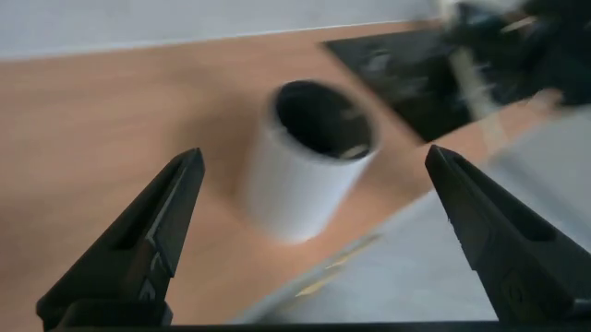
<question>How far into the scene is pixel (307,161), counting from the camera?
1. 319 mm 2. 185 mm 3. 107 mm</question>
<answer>1</answer>
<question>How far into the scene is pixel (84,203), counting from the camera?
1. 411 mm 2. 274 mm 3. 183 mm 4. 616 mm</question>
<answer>1</answer>
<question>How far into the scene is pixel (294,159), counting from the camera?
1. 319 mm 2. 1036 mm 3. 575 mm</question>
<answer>1</answer>
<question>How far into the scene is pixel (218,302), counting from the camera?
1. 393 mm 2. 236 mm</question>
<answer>1</answer>
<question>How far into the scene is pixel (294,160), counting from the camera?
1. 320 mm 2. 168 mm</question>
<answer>1</answer>
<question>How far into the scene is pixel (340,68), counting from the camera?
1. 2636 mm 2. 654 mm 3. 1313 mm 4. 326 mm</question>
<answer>2</answer>
